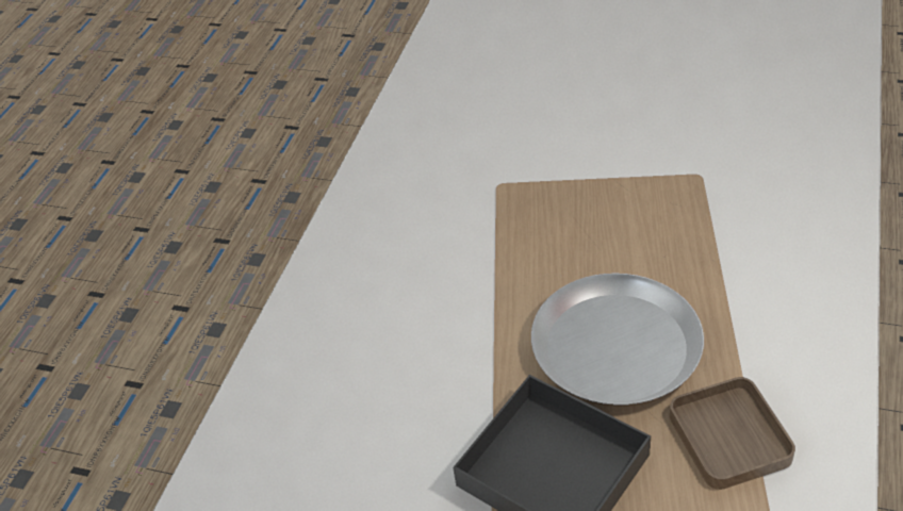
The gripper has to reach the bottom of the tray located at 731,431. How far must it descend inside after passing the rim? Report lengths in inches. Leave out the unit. 0.6
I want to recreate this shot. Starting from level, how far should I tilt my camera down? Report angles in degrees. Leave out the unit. 45
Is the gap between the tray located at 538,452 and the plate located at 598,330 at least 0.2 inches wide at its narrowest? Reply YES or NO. YES
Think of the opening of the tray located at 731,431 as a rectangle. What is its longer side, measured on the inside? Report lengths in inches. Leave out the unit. 3.8
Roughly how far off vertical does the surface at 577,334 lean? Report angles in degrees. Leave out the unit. 90
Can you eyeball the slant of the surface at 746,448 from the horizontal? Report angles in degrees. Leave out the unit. 0
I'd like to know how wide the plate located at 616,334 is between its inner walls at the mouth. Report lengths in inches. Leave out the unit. 6.9
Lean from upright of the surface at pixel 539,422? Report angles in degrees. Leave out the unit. 90
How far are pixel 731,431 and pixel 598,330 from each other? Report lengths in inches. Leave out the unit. 7.0
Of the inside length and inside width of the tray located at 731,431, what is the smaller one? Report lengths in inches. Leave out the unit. 3.3
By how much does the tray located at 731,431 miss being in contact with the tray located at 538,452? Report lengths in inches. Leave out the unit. 1.4
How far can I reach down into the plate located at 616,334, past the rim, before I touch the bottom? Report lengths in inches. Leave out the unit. 0.7
